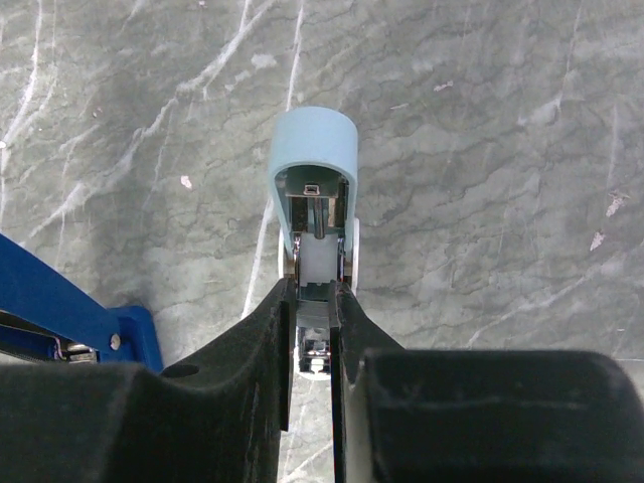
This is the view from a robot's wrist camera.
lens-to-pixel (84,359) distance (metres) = 0.16
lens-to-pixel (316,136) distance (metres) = 0.10
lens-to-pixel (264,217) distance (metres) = 0.17
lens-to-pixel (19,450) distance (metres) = 0.03
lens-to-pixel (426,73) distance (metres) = 0.16
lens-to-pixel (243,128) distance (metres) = 0.17
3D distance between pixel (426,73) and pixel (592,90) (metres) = 0.06
